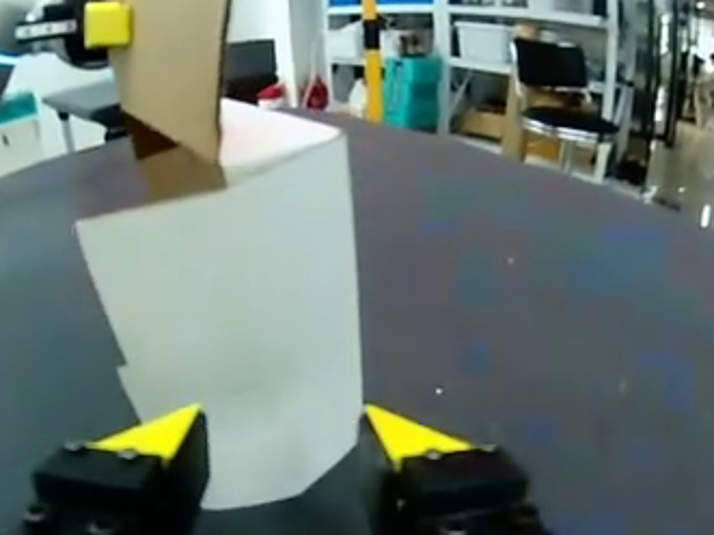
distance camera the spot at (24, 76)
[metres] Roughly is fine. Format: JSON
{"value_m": 2.1}
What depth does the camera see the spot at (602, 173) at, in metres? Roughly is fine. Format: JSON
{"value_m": 2.3}
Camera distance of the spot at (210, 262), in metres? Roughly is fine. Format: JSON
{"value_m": 0.1}
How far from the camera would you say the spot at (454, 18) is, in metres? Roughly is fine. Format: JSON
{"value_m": 2.6}
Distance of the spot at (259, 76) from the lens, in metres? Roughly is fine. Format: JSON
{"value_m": 1.5}
